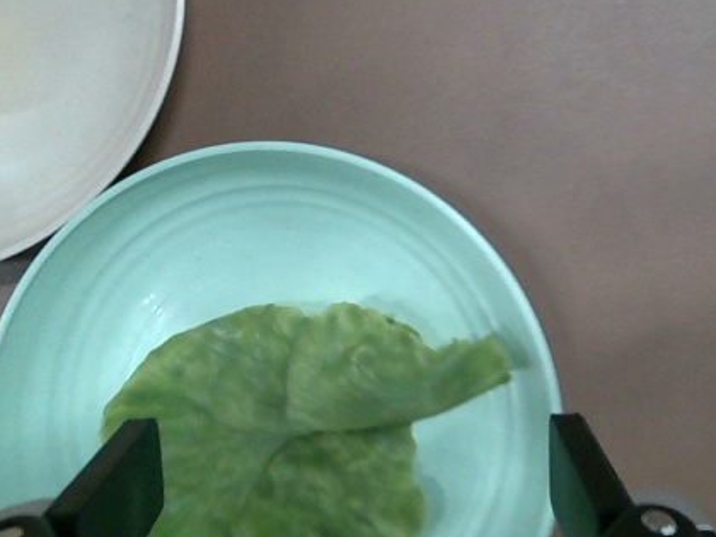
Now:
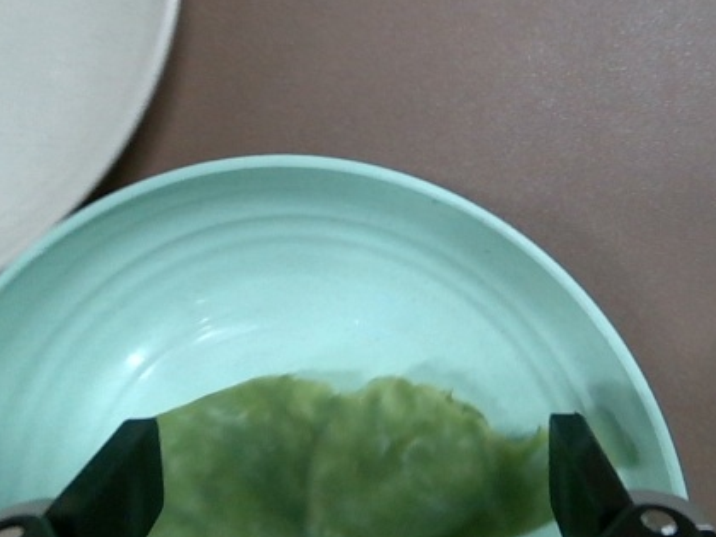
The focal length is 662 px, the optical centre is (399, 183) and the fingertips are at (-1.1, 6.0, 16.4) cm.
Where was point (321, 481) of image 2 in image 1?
[295, 378]
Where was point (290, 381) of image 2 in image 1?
[273, 308]
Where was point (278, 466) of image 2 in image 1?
[265, 370]
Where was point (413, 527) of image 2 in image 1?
[362, 407]
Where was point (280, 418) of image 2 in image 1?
[266, 335]
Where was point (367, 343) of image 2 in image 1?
[331, 280]
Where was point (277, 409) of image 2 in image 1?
[264, 329]
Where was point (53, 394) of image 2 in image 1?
[98, 321]
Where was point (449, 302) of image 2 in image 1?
[391, 249]
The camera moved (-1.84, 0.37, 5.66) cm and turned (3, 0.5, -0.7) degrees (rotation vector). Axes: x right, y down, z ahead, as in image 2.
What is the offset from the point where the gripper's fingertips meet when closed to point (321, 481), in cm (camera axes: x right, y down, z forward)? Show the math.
Match in image 1: (295, 378)
Lens distortion: small
Without the rotation = (295, 378) rotated by (-3, -0.5, 0.7) degrees = (285, 415)
Shift in y = 415 − 481 = -66 px
Pixels from centre = 415 − 183 = 232 px
Depth = (focal length × move down − pixels from centre × move ahead) ÷ shift = (662 × 0.37 − 232 × 5.66) ÷ (-66) = (244.94 − 1313.12) ÷ (-66) = -1068.18 ÷ (-66) = 16.2 cm
Right of the camera = (x − centre x) × depth ÷ focal length = (321 − 399) × 16.2 ÷ 662 = -1.9 cm
Down from the camera = (y − centre y) × depth ÷ focal length = (481 − 183) × 16.2 ÷ 662 = 7.3 cm
Offset = (right, down, depth) − fingertips = (-1.9, 7.3, 16.2) − (-1.1, 6.0, 16.4) = (-0.8, 1.3, -0.2) cm
Would the fingertips close on that exact spot? maybe
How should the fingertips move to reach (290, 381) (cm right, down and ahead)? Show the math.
Match in image 1: (273, 308)
Lens distortion: small
Without the rotation = (273, 308) rotated by (-3, -0.5, 0.7) degrees = (264, 343)
Shift in y = 343 − 381 = -38 px
Pixels from centre = 343 − 183 = 160 px
Depth = (focal length × move down − pixels from centre × move ahead) ÷ shift = (662 × 0.37 − 160 × 5.66) ÷ (-38) = (244.94 − 905.6) ÷ (-38) = -660.66 ÷ (-38) = 17.4 cm
Right of the camera = (x − centre x) × depth ÷ focal length = (290 − 399) × 17.4 ÷ 662 = -2.9 cm
Down from the camera = (y − centre y) × depth ÷ focal length = (381 − 183) × 17.4 ÷ 662 = 5.2 cm
Offset = (right, down, depth) − fingertips = (-2.9, 5.2, 17.4) − (-1.1, 6.0, 16.4) = (-1.8, -0.8, 1.0) cm
Would the fingertips close on that exact spot? maybe
